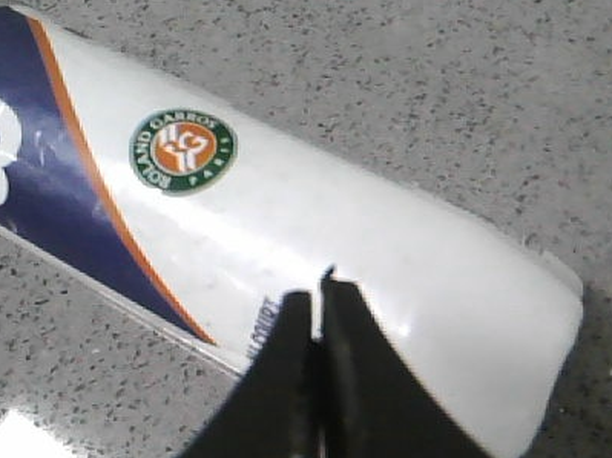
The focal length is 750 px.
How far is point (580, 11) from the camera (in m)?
0.310
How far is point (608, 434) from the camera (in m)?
0.241
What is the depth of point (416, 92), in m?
0.300
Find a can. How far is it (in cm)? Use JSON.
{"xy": [187, 209], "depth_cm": 20.4}
